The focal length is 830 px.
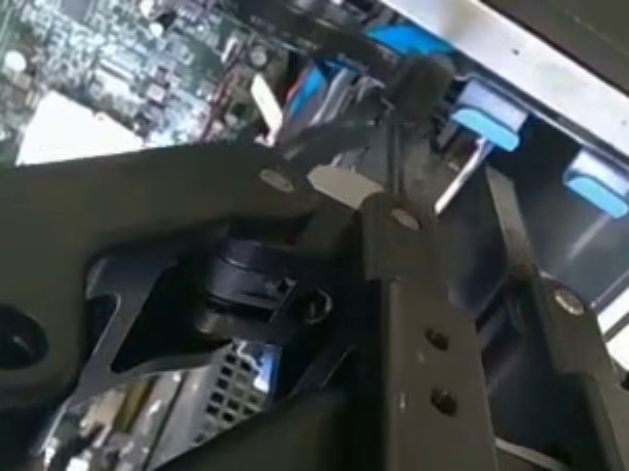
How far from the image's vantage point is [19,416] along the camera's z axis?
0.072 meters

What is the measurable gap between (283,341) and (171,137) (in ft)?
0.876

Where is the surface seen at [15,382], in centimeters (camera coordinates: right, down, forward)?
(-2.5, 1.2, 7.2)

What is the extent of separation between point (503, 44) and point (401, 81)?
2.4 cm

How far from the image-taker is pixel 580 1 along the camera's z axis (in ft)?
0.492

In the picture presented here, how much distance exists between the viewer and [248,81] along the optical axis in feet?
1.133

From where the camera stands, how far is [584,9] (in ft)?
0.495

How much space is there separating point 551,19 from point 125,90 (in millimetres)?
242

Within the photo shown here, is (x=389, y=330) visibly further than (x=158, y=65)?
No

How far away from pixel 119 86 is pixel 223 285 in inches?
10.49

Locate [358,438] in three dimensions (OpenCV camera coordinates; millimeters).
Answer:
(5, 21, 85)

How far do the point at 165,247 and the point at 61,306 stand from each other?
20mm

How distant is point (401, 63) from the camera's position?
153 millimetres

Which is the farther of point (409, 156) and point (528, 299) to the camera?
point (409, 156)

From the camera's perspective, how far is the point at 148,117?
0.364 meters

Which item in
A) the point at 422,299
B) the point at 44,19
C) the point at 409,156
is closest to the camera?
the point at 422,299

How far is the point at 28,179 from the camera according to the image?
0.306 ft

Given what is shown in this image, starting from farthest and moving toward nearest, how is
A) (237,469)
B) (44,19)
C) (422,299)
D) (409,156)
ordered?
(44,19)
(409,156)
(422,299)
(237,469)

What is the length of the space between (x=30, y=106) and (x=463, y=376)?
32.3 centimetres

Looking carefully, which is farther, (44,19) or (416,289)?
(44,19)

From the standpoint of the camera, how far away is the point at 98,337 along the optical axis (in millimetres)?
97

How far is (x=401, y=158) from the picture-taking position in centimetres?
14.5

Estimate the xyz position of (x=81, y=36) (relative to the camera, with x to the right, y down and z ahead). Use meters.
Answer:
(-0.094, -0.082, 0.348)
